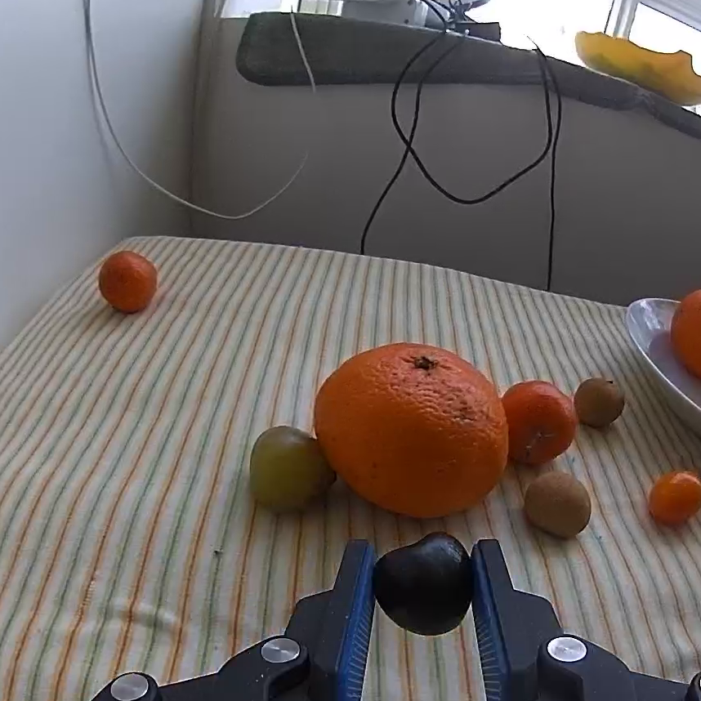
If a wiper moved leftward across the whole photo, which would it pass later, the green fruit at pixel column 290, row 470 or the dark fruit at pixel column 421, row 581?
1) the dark fruit 2) the green fruit

2

Would moving the dark fruit at pixel column 421, row 581 rightward in the camera view bring it horizontally closer to the green fruit at pixel column 290, row 470?
1) yes 2) no

2

